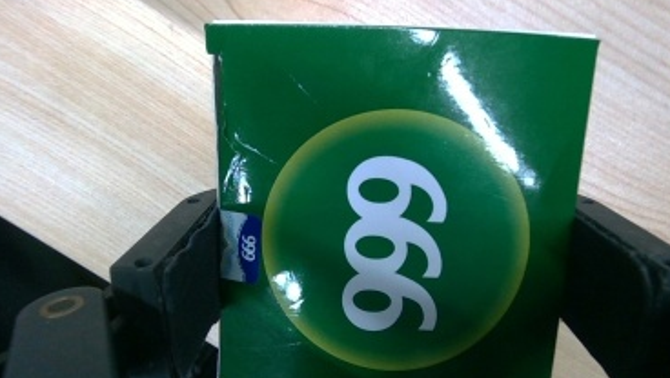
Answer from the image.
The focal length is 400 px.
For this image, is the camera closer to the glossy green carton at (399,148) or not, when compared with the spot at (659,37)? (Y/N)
Y

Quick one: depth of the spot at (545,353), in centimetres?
It's roughly 8.5 centimetres from the lens.

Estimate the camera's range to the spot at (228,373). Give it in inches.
3.5 inches, roughly.

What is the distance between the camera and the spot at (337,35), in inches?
About 2.9 inches from the camera.

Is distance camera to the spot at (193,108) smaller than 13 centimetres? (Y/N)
N

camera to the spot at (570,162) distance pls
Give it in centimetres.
Close to 7.7 centimetres.

